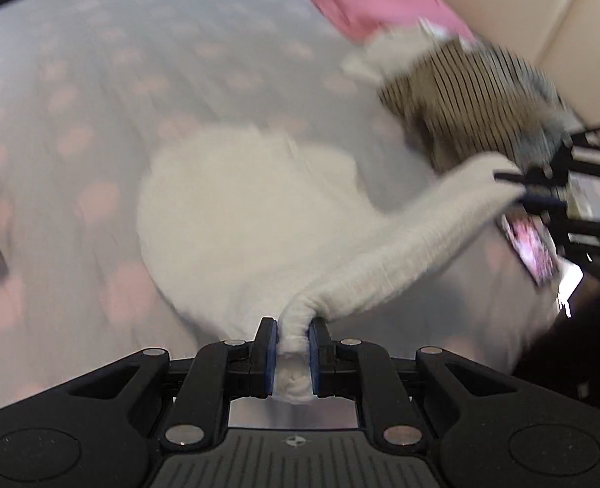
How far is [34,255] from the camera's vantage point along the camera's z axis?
1.263ft

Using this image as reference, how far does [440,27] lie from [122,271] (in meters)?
1.05

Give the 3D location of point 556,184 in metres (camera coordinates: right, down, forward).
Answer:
(0.192, -0.044, 0.227)

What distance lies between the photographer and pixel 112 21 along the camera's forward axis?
0.75 metres

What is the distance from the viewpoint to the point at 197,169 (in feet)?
1.60

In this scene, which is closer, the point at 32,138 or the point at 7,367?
the point at 7,367

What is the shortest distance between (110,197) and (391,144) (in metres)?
0.45

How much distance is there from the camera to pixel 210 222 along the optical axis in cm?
43.0

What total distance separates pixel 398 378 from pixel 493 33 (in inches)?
51.99

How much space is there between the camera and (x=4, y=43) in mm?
674

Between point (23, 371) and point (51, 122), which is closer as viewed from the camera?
point (23, 371)

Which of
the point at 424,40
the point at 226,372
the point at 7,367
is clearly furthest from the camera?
the point at 424,40

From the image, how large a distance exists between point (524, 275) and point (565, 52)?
84.2cm

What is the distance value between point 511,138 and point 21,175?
0.75 m

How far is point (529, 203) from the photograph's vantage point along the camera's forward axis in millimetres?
237

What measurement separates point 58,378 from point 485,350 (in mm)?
506

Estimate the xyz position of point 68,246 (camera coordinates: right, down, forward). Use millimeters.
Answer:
(-290, 4, 402)

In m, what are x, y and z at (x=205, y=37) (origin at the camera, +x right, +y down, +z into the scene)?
(-0.214, -0.470, 0.735)

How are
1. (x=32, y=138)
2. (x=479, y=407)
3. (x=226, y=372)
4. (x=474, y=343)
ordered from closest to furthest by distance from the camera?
(x=479, y=407) → (x=226, y=372) → (x=474, y=343) → (x=32, y=138)

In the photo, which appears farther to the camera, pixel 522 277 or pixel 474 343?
pixel 522 277

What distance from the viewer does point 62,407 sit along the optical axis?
0.197ft

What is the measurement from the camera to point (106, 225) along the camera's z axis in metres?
0.43

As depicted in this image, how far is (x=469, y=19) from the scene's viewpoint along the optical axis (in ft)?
3.35
